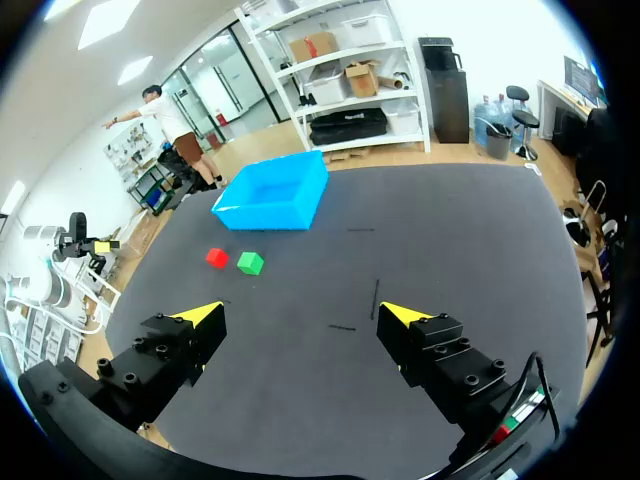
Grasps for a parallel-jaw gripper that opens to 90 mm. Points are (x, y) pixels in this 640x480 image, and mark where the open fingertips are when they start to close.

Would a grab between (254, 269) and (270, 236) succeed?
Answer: No

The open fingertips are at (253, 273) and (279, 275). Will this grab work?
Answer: No

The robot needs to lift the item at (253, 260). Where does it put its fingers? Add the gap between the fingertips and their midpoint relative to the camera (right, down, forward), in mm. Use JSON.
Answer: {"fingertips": [[243, 282], [261, 250]], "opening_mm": 71, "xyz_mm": [-102, 60, 374]}

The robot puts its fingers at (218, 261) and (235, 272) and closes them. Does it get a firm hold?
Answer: No

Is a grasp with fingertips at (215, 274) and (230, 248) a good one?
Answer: Yes

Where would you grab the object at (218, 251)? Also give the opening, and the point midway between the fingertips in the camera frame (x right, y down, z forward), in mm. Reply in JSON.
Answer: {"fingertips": [[216, 273], [225, 250]], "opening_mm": 59, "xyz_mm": [-184, 59, 417]}

